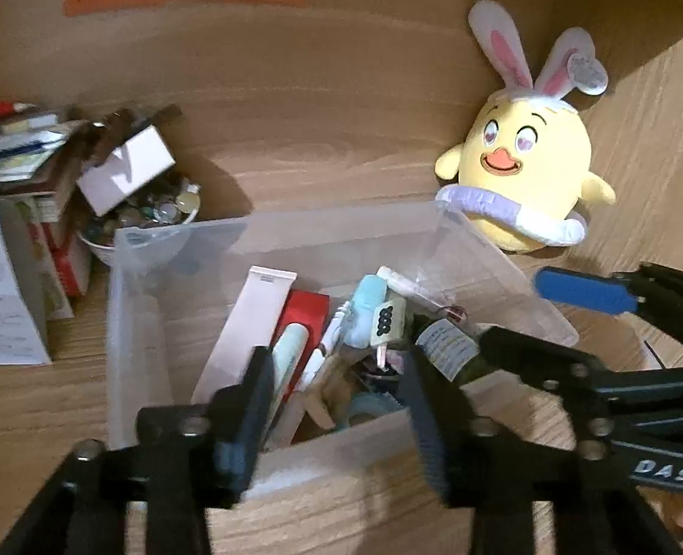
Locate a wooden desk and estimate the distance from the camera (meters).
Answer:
[340, 162], 0.386 meters

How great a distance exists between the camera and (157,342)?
22.9 cm

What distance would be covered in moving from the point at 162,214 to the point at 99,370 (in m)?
0.12

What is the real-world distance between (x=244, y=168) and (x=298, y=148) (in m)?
0.06

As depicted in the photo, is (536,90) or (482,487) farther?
(536,90)

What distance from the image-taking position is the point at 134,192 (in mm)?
248

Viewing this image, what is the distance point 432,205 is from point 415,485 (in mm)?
214

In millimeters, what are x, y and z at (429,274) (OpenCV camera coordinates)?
(81, -2, 337)

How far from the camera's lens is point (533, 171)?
314mm

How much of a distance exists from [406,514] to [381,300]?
0.16 meters

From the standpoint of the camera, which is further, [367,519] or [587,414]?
[367,519]

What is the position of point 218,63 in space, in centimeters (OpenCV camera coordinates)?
(-10.5, -18.2, 26.7)

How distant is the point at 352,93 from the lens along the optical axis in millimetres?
337

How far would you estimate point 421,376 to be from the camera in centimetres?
10.3

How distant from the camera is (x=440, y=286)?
327mm

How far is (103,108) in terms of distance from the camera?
24.5 centimetres

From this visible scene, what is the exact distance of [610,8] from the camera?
9.95 inches

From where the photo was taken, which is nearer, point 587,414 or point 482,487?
point 482,487
